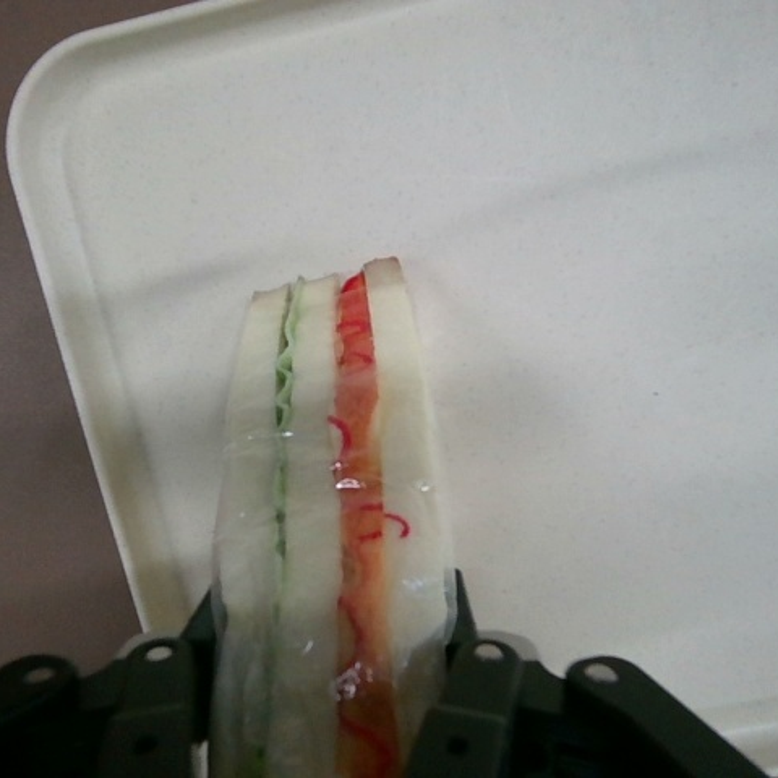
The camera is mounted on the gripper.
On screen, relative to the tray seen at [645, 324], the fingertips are lower.
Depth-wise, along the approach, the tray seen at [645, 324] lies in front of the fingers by 0.043 meters.
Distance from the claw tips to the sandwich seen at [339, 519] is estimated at 0.040 meters.
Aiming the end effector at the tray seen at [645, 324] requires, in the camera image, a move up.
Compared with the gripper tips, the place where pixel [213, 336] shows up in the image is higher.
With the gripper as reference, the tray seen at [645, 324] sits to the right.
